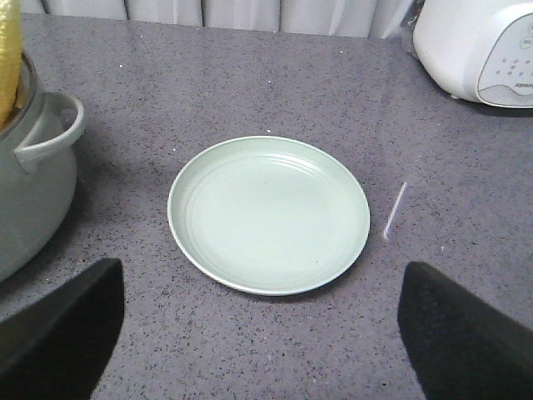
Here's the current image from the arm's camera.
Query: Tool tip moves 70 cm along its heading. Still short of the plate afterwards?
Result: No
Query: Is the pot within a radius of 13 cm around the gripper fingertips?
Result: No
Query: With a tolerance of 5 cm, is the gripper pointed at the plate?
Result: No
